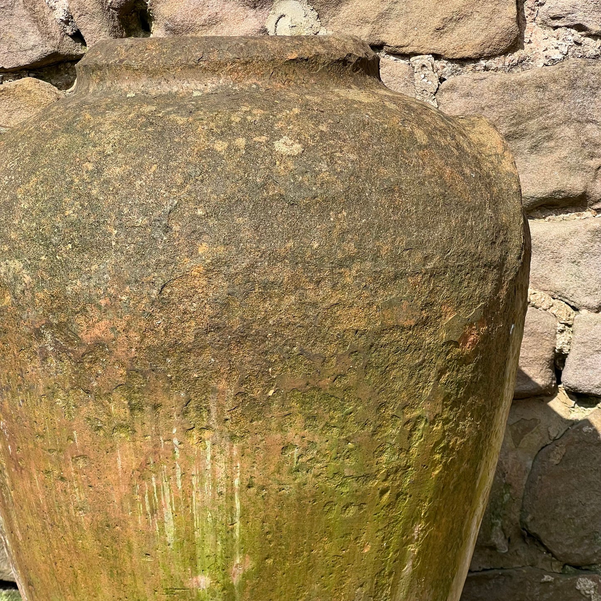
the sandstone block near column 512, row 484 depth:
157.4 centimetres
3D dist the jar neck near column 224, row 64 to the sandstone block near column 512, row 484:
79.4 centimetres
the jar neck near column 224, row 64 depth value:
109.1 centimetres
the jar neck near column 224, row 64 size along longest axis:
30.4 centimetres
